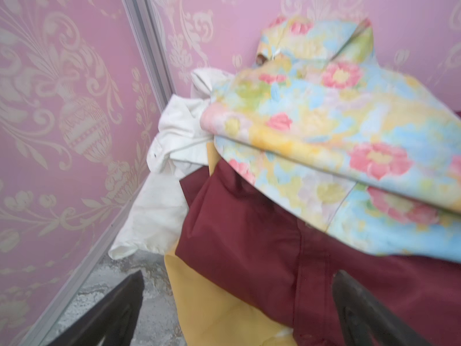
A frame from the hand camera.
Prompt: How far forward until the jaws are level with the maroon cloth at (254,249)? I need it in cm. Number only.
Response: 6.4

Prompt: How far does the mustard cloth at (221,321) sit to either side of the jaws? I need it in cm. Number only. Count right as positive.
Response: -1.5

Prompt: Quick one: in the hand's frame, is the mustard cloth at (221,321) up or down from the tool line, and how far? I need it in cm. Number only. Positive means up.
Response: -11.7

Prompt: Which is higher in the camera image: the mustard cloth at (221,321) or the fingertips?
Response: The fingertips.

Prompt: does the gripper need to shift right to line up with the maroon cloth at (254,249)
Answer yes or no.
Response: Yes.

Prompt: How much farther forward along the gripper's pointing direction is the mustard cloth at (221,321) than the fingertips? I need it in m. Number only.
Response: 0.045

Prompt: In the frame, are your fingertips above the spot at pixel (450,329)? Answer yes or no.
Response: Yes.

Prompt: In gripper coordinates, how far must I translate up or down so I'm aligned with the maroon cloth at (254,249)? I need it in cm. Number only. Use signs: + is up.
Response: -4.8

